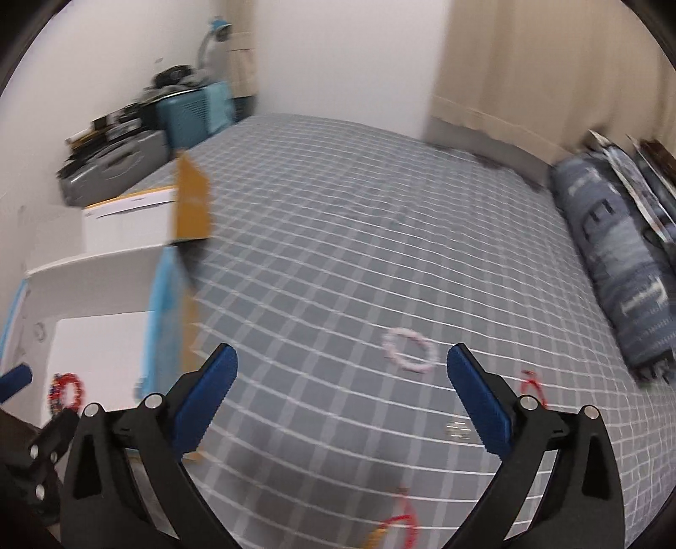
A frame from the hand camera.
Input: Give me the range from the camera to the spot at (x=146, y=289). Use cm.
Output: 28.5 cm
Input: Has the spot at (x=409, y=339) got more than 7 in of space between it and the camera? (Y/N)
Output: Y
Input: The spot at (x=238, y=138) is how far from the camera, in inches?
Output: 34.1 in
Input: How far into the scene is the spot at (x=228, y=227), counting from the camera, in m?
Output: 0.500 m
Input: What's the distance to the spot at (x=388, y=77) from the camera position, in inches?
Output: 32.2 in
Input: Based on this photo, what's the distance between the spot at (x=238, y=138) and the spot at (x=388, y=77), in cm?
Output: 65.0 cm
